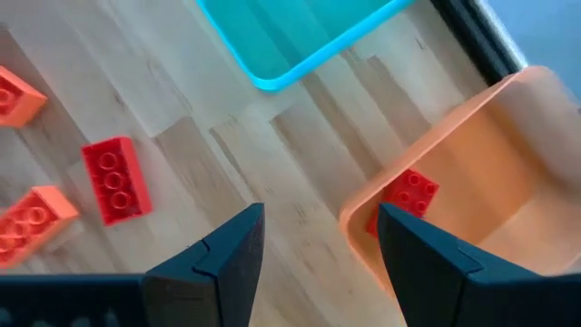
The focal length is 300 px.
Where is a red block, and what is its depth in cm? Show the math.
Position in the image: (110, 155)
Edge pixels: (105, 141), (129, 219)
Size in pixels = √((129 - 105)² + (219 - 141)²) = 82 px
True size ≈ 6.4 cm
Depth = focal length · true size / size in pixels = 300 · 6.4 / 82 = 23.4 cm
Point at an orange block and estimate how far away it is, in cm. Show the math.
Position in the image: (43, 213)
Edge pixels: (11, 207), (43, 244)
Size in pixels = √((43 - 11)² + (244 - 207)²) = 49 px
True size ≈ 3.6 cm
Depth = focal length · true size / size in pixels = 300 · 3.6 / 49 = 22.0 cm
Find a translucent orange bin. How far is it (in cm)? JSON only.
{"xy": [499, 153], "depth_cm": 26.8}
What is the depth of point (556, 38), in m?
0.269
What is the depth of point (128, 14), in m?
0.252
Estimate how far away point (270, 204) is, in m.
0.257
